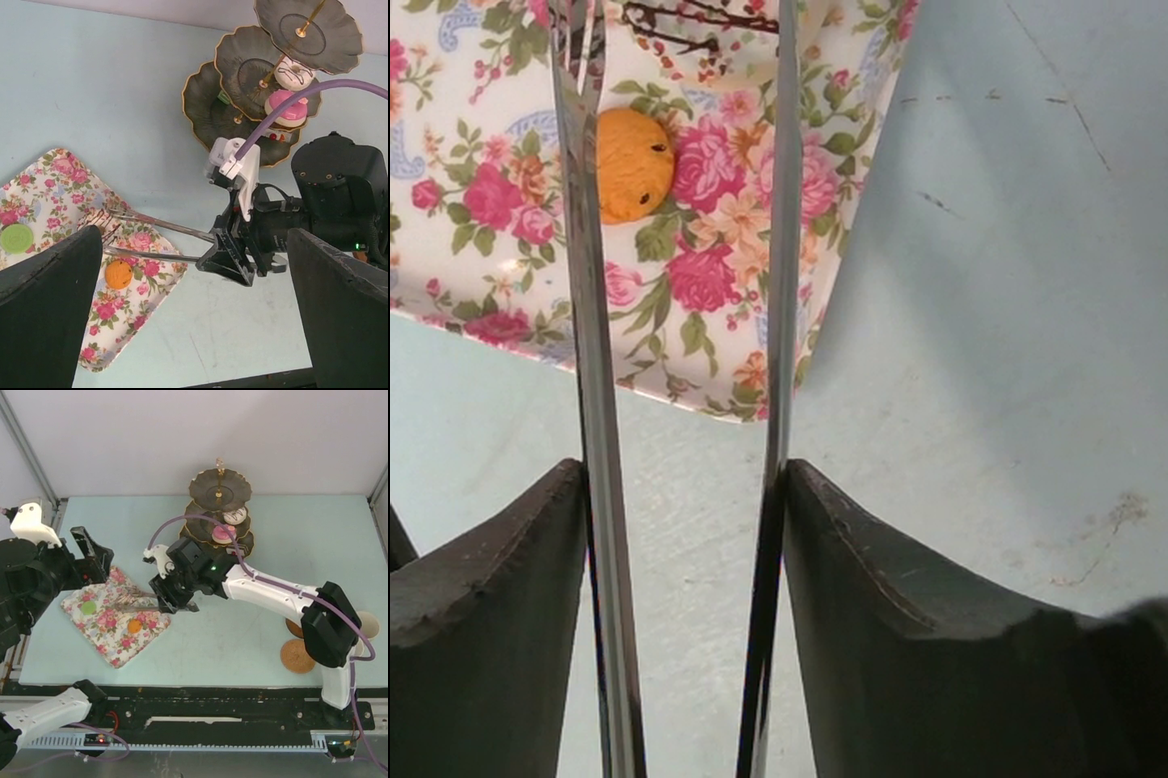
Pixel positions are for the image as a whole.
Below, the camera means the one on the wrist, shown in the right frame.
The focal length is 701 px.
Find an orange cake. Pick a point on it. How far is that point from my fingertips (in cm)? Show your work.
Where the fingertips would meet: pixel (680, 473), depth ≈ 14.9 cm
Orange cake: pixel (632, 162), depth ≈ 25.4 cm
Forward = object depth − fingertip depth = 25.4 − 14.9 = 10.5 cm
Right of the fingertips ≈ -1.8 cm
Down from the fingertips ≈ -10.0 cm
Total distance = √(forward² + right² + down²) = √(10.5² + (-1.8)² + (-10.0)²) = 14.6 cm
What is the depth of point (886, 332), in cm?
24.8
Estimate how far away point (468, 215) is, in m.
0.281
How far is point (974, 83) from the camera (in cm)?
22.9
